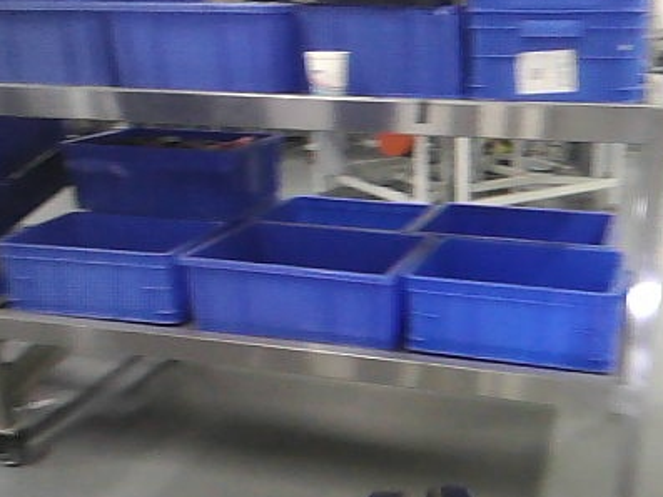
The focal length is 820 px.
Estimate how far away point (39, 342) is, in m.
1.78
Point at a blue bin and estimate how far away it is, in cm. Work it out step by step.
Location: (486, 299)
Endpoints: (408, 291), (623, 312)
Apparent size = sqrt((623 - 408)^2 + (312 - 291)^2) = 216 px
Physical size ≈ 39.8 cm
Depth = focal length * physical size / apparent size = 820 * 39.8 / 216 = 151.1 cm
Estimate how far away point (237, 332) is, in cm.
145.9
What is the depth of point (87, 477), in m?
1.74
